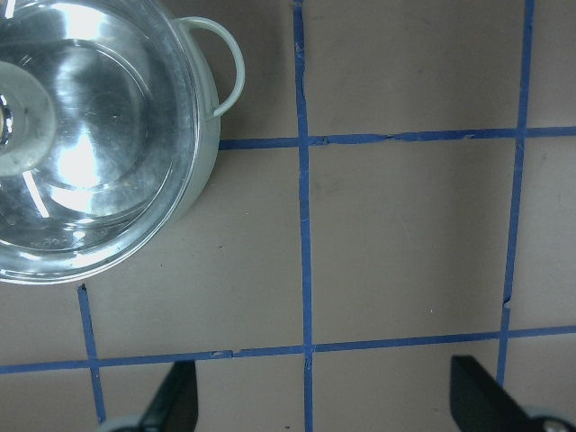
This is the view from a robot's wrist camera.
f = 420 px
To push the lid @ column 99, row 121 away from the pot handle @ column 193, row 22, should I put my hand on the left or right side of the lid @ column 99, row 121, as seen from the camera?
Right

If your gaze crosses the photo side to side and lands on the lid @ column 99, row 121 later than the pot handle @ column 193, row 22, which edge is it heading toward, left or right?
Left

